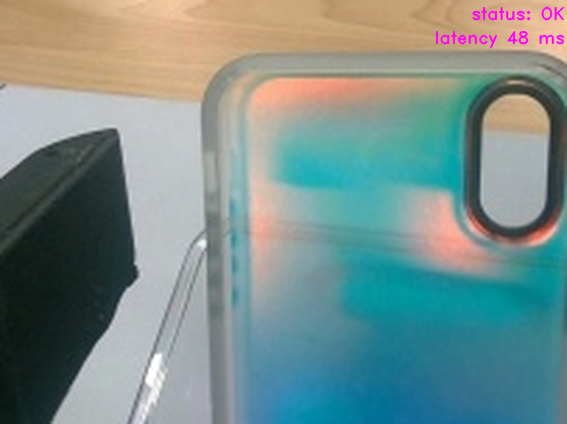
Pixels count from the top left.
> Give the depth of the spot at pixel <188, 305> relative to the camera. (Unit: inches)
That's 8.3 in.
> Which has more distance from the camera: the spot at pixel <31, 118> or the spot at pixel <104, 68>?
The spot at pixel <104, 68> is further.
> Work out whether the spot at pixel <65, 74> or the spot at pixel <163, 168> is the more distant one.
I'd go with the spot at pixel <65, 74>.
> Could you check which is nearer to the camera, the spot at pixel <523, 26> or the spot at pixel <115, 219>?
Should be the spot at pixel <115, 219>.
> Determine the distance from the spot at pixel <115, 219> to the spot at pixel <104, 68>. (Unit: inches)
The distance is about 9.7 in.
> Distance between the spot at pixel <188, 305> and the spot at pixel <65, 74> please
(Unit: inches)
6.8 in
